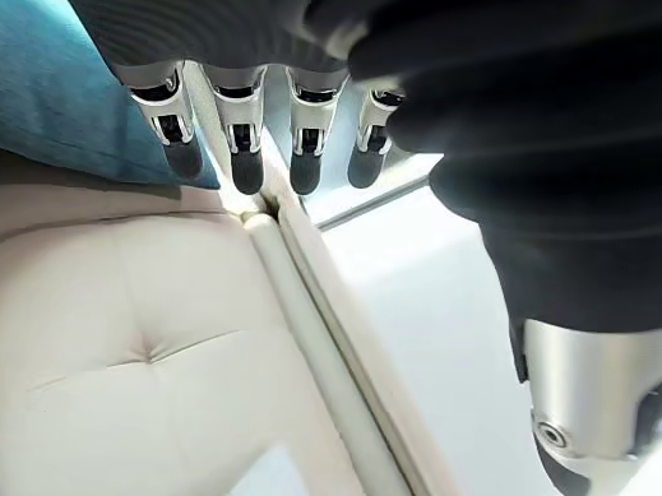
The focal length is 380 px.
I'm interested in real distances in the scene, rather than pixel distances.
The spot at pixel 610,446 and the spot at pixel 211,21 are 15 centimeters apart.
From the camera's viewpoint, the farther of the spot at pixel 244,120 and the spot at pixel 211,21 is the spot at pixel 244,120.
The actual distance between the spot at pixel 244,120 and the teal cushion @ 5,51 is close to 31 centimeters.
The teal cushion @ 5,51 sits 32 centimeters from the camera.
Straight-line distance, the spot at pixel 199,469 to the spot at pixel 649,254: 40 centimeters.
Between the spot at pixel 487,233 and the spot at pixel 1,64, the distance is 42 centimeters.
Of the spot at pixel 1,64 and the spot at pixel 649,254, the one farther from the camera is the spot at pixel 1,64.
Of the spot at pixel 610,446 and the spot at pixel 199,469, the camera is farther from the spot at pixel 199,469.
